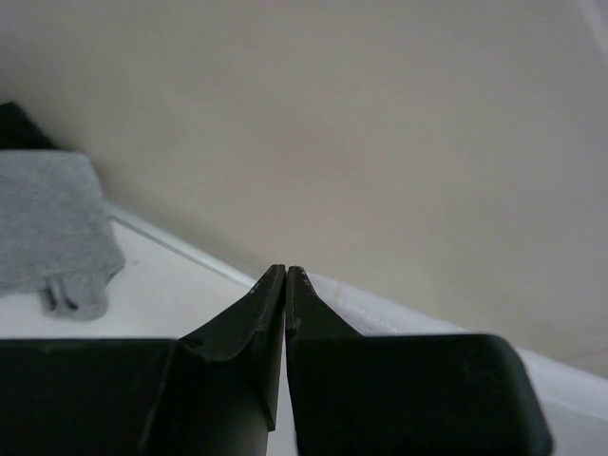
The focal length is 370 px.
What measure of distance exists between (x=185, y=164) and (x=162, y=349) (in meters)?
0.475

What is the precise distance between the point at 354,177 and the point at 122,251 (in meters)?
0.330

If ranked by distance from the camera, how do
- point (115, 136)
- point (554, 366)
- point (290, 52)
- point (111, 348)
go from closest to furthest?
point (111, 348), point (290, 52), point (115, 136), point (554, 366)

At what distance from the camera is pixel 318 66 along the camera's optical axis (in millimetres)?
364

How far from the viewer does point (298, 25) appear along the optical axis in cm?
33.7

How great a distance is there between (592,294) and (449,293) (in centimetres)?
21.9

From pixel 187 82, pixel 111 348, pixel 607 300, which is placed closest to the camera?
pixel 111 348

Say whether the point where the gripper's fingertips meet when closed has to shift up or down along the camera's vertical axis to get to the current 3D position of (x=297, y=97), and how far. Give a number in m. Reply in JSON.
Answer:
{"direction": "up", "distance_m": 0.161}

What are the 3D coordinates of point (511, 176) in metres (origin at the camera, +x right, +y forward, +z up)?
(0.255, 0.436, 0.068)

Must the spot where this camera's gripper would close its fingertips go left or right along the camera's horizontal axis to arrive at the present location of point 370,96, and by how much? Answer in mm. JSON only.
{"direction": "right", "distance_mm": 80}

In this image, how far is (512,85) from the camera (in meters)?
0.357

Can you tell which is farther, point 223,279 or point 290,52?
point 223,279

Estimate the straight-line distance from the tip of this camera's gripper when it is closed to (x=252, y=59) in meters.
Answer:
0.291

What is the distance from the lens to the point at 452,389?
0.031 meters

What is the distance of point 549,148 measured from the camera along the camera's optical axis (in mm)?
405

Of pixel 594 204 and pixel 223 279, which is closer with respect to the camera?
pixel 594 204

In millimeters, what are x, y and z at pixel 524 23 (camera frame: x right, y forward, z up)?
(198, 318, 183)

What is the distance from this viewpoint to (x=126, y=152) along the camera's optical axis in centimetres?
47.4

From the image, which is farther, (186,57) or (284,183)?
(284,183)

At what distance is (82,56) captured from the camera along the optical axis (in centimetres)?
38.2

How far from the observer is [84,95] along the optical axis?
1.368ft

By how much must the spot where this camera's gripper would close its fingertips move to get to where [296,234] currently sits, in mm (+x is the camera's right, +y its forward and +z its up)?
(5, 409, 15)

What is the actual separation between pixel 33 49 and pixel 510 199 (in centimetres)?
57.1

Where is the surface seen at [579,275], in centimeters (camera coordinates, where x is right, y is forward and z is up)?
(43.3, 56.0, -6.4)

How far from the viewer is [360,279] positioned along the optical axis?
63.3 cm

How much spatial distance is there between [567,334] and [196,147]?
29.51 inches

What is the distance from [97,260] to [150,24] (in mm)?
272
